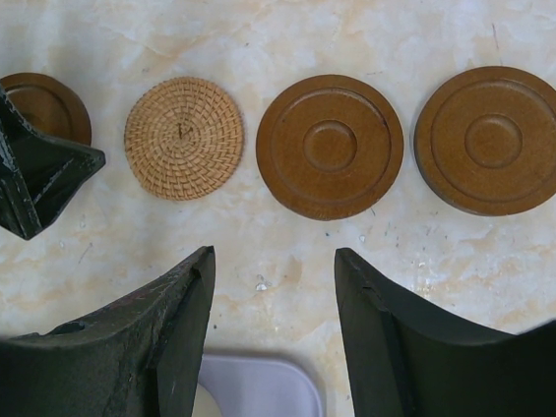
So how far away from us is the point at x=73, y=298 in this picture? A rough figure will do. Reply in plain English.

Around 12 in.

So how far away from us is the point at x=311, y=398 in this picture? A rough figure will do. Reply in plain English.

Around 11 in.

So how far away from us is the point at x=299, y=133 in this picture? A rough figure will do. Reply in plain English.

Around 11 in.

